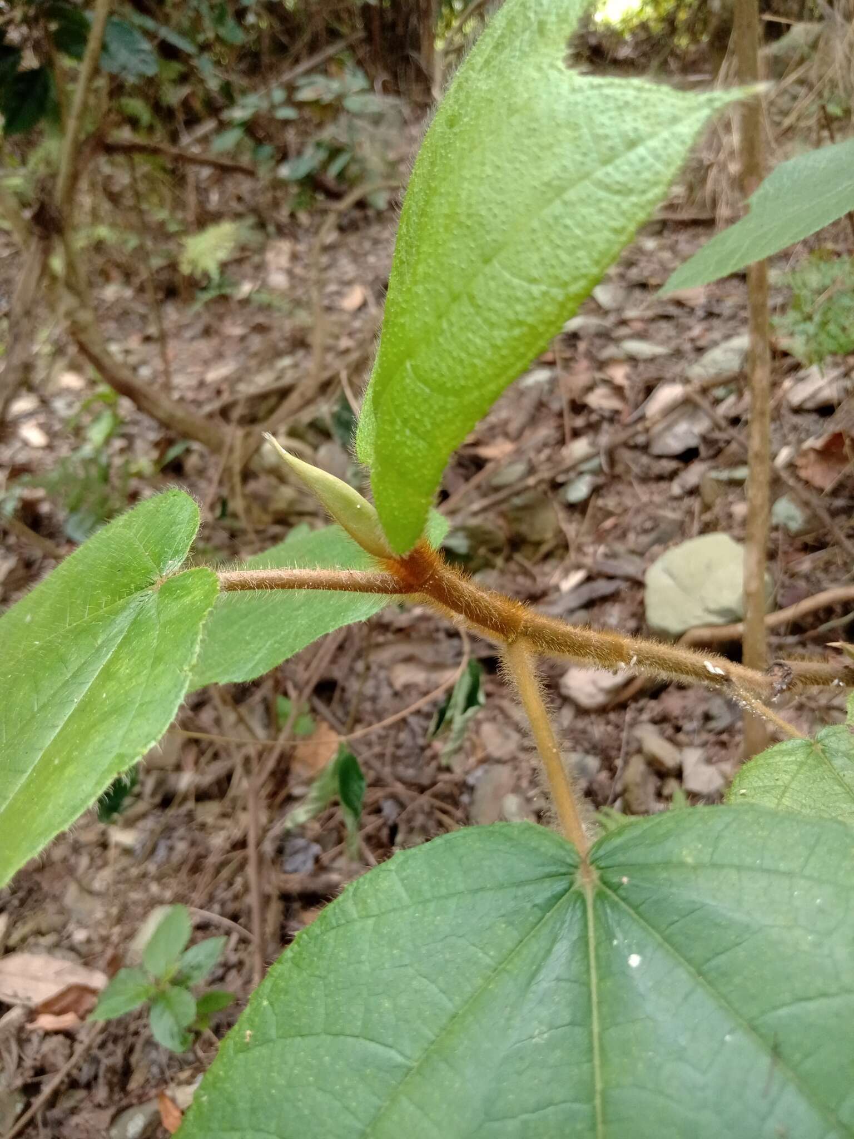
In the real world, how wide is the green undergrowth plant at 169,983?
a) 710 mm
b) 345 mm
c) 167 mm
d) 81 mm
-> d)
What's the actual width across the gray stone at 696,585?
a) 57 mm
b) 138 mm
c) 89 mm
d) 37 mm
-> c)
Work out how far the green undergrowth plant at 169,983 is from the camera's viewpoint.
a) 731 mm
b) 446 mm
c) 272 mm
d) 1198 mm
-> a)
